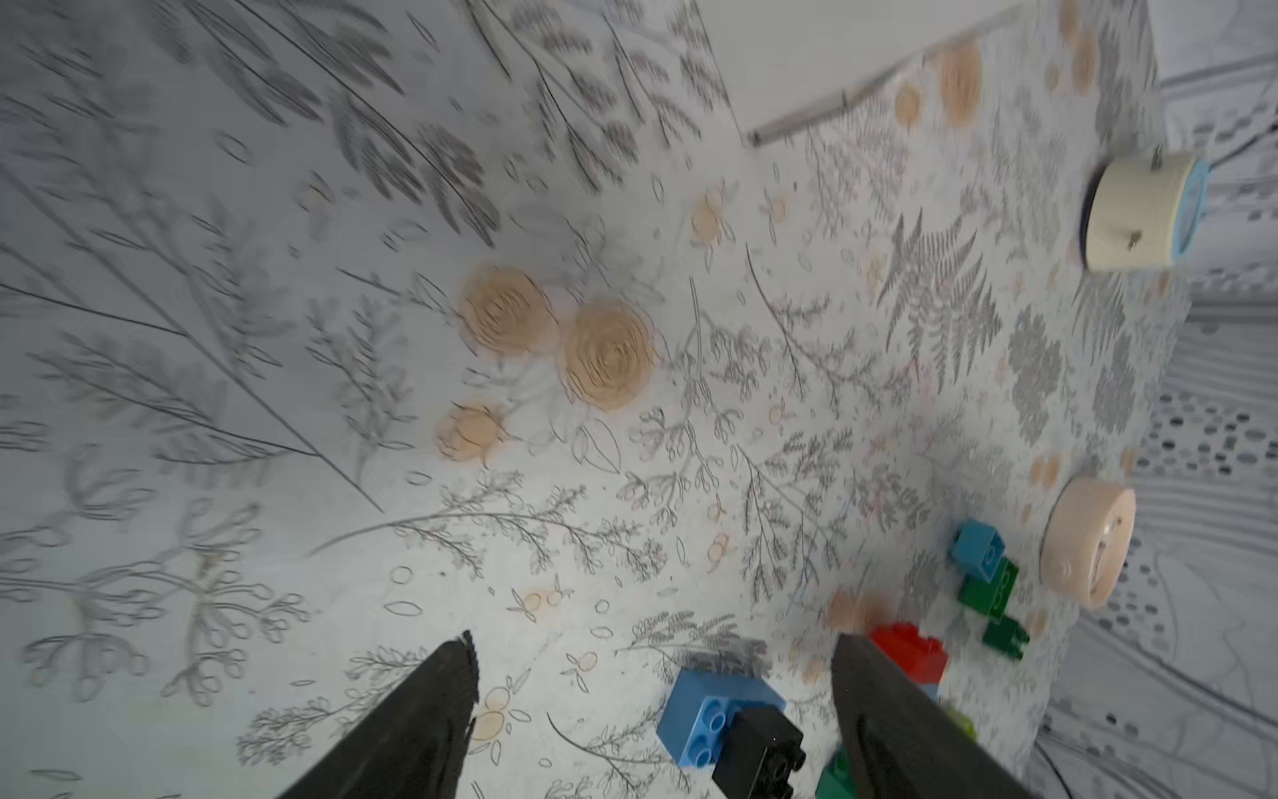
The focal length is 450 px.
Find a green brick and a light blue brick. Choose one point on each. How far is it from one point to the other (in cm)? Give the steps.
Green brick: at (987, 597), depth: about 35.2 cm
Light blue brick: at (707, 697), depth: about 20.3 cm
Gap in the image plane: about 24.0 cm
Depth gap = 35.2 - 20.3 = 14.9 cm
Straight-line distance = sqrt(gap in the image plane^2 + depth gap^2) = sqrt(24.0^2 + 14.9^2) = 28.2 cm
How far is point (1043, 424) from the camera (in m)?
0.391
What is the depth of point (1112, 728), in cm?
57.9
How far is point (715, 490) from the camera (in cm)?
20.9
